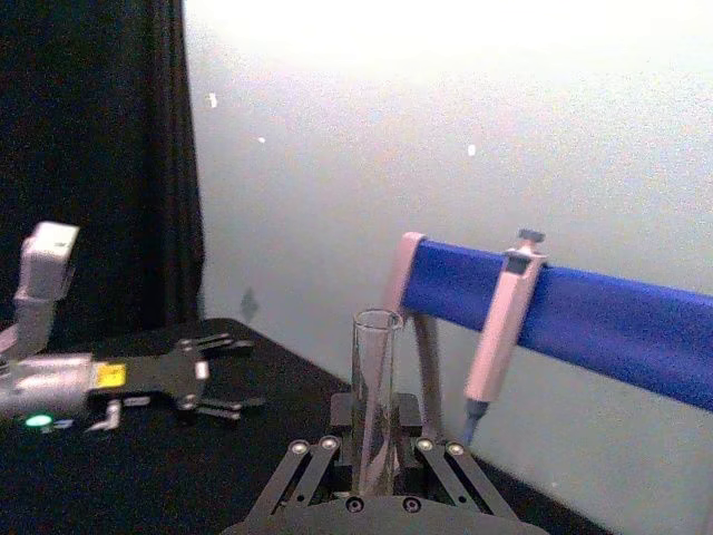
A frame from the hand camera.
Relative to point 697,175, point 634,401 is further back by 53 millimetres.
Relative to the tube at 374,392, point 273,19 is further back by 586 millimetres.
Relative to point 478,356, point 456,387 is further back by 211 millimetres.
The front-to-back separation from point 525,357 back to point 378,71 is 99 millimetres.
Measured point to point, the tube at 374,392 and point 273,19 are 754 millimetres apart.
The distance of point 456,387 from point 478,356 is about 229 millimetres.
